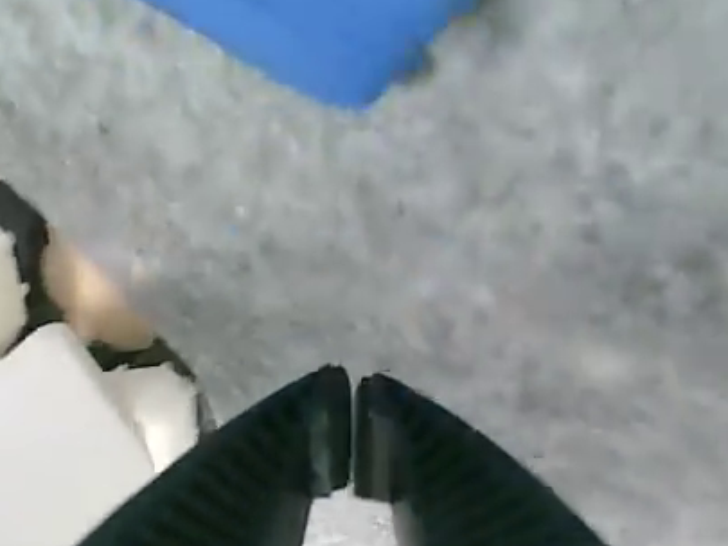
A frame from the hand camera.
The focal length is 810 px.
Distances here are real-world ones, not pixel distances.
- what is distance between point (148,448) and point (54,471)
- about 2.3 centimeters
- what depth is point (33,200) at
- about 18.7 centimeters
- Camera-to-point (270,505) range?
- about 10.1 centimeters
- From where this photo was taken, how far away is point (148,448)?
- about 20.0 centimeters
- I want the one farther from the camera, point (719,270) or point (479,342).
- point (479,342)
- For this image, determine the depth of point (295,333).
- about 18.0 centimeters
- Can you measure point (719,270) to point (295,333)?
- about 8.8 centimeters
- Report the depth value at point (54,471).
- about 18.4 centimeters
